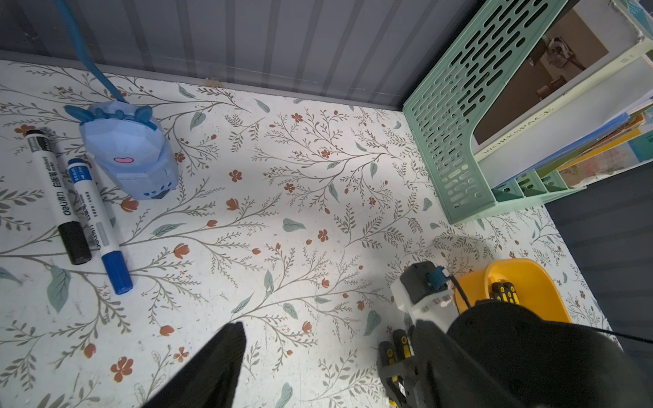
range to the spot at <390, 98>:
19.3 inches
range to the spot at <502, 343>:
5.3 inches
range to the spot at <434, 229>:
15.4 inches
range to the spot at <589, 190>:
20.4 inches
